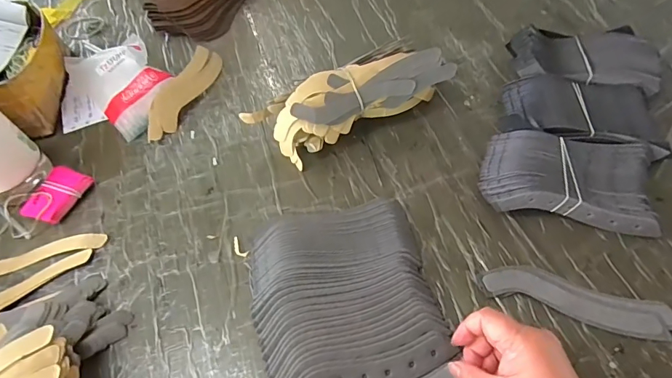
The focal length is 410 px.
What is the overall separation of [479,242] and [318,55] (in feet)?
1.193

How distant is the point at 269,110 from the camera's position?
0.487m

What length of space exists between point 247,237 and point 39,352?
0.205 metres

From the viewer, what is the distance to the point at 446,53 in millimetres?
592

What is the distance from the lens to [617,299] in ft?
1.246

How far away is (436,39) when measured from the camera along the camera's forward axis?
61.1cm

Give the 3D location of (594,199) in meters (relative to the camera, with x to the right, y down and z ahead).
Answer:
(0.264, 0.011, 0.415)

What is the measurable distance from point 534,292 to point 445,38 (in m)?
0.395

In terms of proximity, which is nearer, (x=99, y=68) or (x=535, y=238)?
(x=535, y=238)

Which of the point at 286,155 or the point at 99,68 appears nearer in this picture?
the point at 286,155

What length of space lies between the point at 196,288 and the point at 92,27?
20.69 inches

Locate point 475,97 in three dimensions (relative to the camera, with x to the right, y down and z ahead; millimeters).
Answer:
(186, -122, 543)

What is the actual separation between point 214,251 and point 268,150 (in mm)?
146

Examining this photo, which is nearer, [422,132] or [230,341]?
[230,341]

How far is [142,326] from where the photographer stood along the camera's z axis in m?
0.406

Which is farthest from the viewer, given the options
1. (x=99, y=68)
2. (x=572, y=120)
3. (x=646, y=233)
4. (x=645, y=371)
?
(x=99, y=68)

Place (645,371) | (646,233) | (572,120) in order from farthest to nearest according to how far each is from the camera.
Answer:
(572,120) → (646,233) → (645,371)

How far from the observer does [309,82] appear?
476mm

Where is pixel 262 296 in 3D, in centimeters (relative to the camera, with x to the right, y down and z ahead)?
(-7.0, 10.3, 38.8)

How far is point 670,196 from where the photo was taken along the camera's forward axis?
1.432 feet

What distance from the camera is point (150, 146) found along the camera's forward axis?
0.535 meters

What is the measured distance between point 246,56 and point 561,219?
0.483m

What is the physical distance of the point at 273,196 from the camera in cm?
48.1
